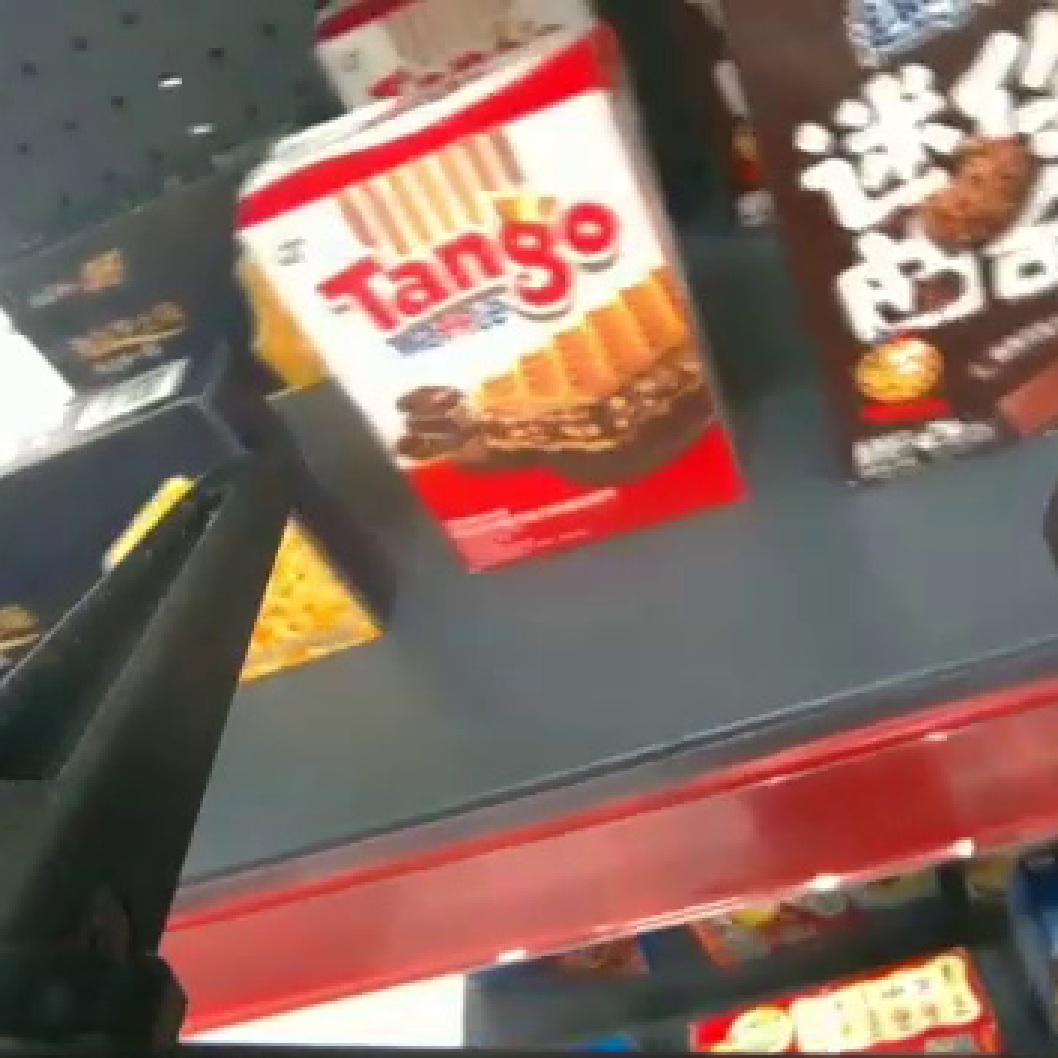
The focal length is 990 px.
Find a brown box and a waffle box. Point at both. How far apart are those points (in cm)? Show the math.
Brown box: pixel (963, 144), depth ≈ 22.5 cm
Waffle box: pixel (458, 240), depth ≈ 24.6 cm
Gap in the image plane ≈ 12.0 cm
Depth gap = 24.6 − 22.5 = 2.1 cm
Straight-line distance = √(gap in the image plane² + depth gap²) = √(12.0² + 2.1²) = 12.2 cm
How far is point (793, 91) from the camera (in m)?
0.217
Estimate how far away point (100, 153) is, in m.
0.424
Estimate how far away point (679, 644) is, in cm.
28.2
